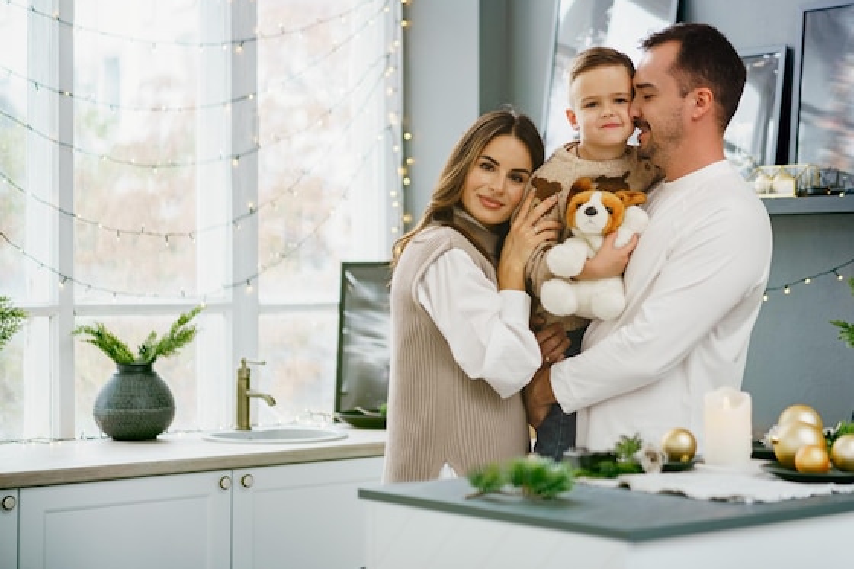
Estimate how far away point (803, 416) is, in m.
2.664
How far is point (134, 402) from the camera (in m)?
4.719
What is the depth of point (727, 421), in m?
2.643
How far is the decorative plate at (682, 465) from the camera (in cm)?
257.4
